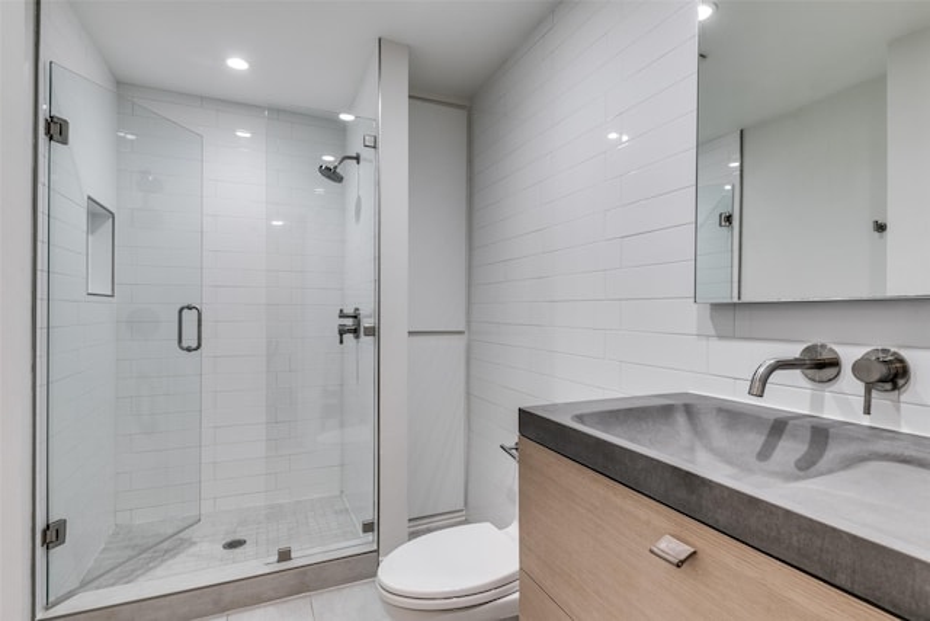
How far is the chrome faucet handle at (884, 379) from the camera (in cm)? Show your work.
Edge pixels: (862, 404), (910, 367)
True span ≈ 11.2 cm
Span in pixels = √((910 − 862)² + (404 − 367)²) = 61 px
Focal length ≈ 460 px
Distance = focal length × true span / span in pixels = 460 × 11.2 / 61 = 84.5 cm
